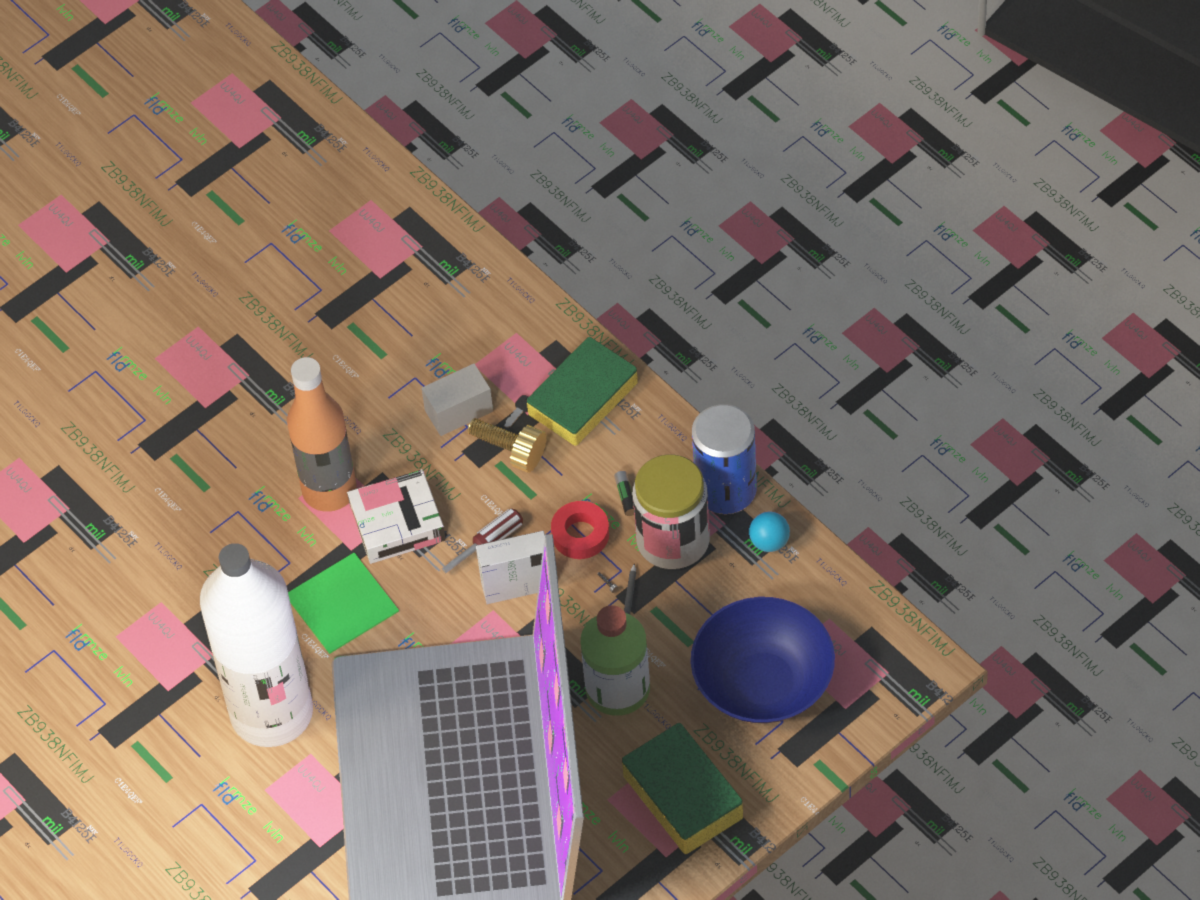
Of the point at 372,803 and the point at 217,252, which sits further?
the point at 217,252

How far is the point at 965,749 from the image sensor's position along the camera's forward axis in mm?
5090

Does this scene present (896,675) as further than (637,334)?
No

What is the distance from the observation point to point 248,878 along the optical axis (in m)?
4.154

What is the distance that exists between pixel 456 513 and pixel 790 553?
14.27 inches

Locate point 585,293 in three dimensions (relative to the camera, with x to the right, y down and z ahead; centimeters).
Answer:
(-2.0, -21.1, 549.3)

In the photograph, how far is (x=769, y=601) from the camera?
4.249 metres

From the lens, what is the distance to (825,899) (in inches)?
196.37

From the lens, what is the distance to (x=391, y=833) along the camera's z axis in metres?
4.160

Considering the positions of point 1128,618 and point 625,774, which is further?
point 1128,618

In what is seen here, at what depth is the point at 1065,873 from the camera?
4.990 m

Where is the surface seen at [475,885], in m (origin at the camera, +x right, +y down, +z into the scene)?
(-0.126, 0.441, 4.123)

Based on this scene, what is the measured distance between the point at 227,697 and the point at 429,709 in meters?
0.213

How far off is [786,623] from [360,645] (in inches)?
17.72

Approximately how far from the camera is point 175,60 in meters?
4.733

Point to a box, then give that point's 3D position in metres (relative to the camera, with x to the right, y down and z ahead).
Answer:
(510, 566), at (-0.094, 0.122, 4.262)

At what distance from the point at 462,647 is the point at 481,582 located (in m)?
0.083

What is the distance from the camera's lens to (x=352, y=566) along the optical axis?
4.345 meters
